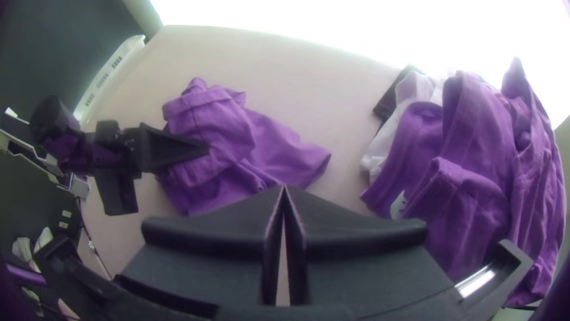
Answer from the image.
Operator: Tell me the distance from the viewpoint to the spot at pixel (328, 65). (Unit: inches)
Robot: 16
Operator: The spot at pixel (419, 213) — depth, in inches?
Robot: 4
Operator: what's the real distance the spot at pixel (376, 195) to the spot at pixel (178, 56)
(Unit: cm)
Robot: 63
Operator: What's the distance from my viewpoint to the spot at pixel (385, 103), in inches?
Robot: 13
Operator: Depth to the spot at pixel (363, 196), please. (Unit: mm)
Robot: 201
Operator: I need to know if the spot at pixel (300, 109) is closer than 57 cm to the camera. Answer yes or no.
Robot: Yes.
